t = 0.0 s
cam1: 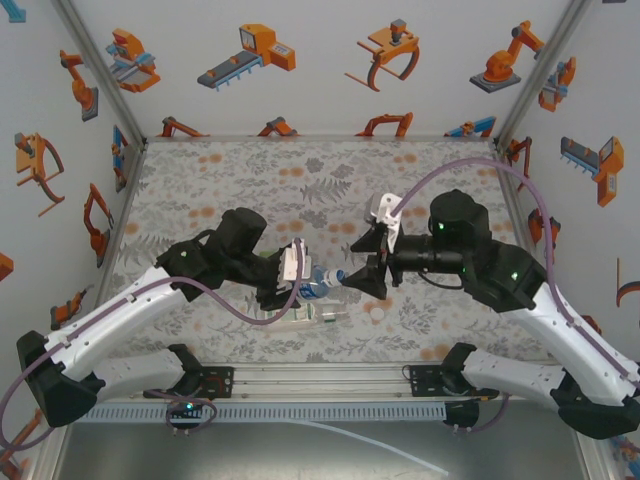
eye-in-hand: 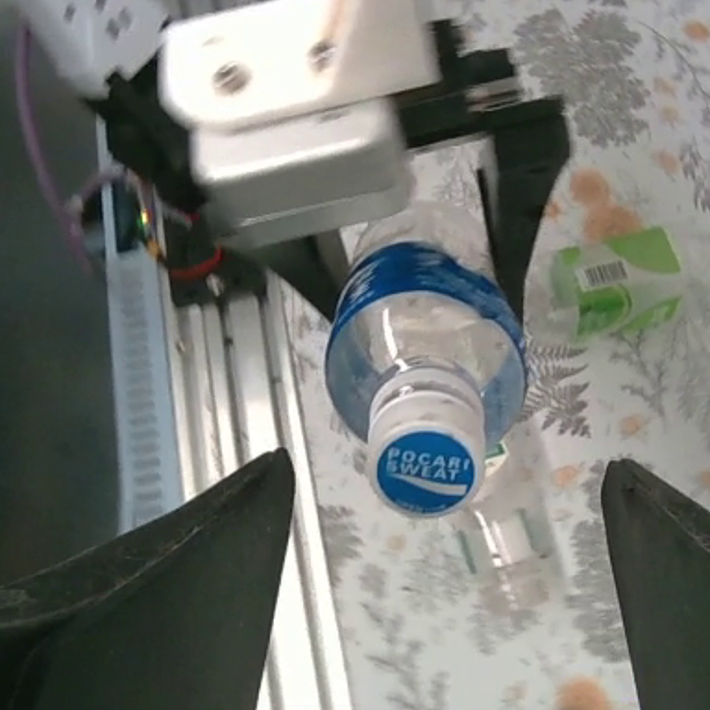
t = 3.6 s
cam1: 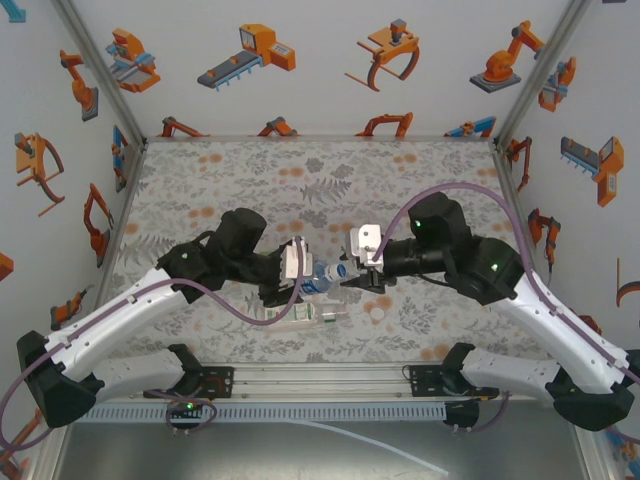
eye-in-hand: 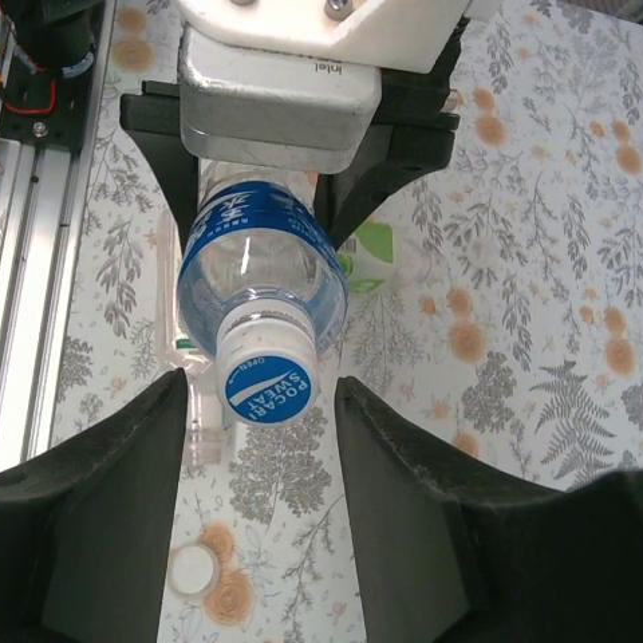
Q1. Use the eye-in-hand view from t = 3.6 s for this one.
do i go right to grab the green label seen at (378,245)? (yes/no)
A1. Yes.

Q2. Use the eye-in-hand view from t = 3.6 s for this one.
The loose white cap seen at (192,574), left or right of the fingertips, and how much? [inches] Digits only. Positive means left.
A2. 2.2

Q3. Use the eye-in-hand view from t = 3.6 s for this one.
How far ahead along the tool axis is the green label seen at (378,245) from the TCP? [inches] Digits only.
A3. 10.5

